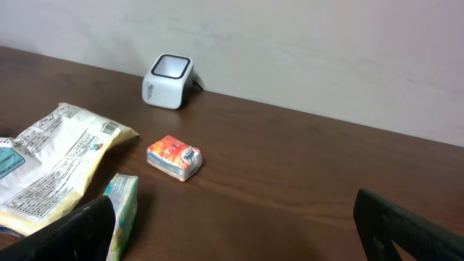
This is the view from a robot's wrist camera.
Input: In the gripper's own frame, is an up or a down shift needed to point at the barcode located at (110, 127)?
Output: down
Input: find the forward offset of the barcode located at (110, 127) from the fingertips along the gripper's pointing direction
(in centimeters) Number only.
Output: 24.2
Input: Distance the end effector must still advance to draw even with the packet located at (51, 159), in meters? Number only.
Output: 0.175
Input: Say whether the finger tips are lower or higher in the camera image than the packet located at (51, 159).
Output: lower
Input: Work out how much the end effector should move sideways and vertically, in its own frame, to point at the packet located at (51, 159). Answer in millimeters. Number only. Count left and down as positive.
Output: (223, 82)
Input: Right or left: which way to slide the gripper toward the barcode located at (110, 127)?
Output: left
